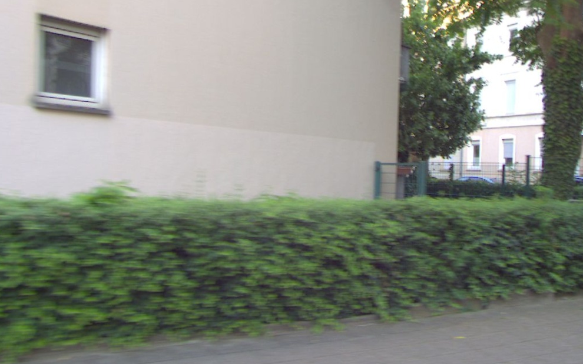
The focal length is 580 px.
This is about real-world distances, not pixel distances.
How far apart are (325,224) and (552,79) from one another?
23.9 ft

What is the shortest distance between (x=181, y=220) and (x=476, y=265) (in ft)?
10.6

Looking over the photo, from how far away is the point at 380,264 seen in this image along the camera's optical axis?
5.53 metres

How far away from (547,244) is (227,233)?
372 centimetres

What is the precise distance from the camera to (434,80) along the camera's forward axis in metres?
19.7

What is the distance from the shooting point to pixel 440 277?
5.93 meters

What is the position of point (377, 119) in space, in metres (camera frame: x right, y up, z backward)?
(1.88, 1.31, -12.54)

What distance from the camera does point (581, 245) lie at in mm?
6694

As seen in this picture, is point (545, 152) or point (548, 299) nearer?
point (548, 299)

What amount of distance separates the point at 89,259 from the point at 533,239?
468 centimetres

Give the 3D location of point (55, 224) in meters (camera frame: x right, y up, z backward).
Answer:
(-1.74, -0.30, -4.32)

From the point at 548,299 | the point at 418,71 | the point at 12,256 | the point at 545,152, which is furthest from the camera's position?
the point at 418,71

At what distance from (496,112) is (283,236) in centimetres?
3409

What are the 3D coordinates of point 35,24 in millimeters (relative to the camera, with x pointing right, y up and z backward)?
(-3075, 1817, -7032)

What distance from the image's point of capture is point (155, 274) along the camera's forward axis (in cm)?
453

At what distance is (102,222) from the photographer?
4396mm

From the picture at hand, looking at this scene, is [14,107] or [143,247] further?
[14,107]

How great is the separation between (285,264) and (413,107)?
16700 millimetres

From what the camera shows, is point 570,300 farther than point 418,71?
No

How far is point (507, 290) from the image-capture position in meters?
6.33

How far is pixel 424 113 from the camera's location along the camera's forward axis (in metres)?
20.8

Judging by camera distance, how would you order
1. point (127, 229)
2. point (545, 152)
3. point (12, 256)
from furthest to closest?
point (545, 152) → point (127, 229) → point (12, 256)

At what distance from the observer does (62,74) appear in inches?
358
